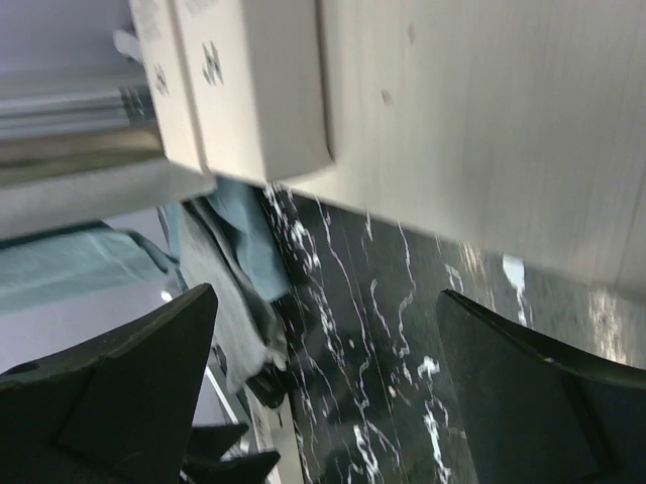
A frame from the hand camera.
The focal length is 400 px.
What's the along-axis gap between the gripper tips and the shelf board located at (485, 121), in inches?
Around 0.5 in.
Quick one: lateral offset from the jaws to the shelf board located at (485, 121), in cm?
Right by 4.4 cm.
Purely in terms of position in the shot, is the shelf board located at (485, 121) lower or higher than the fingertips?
Higher.
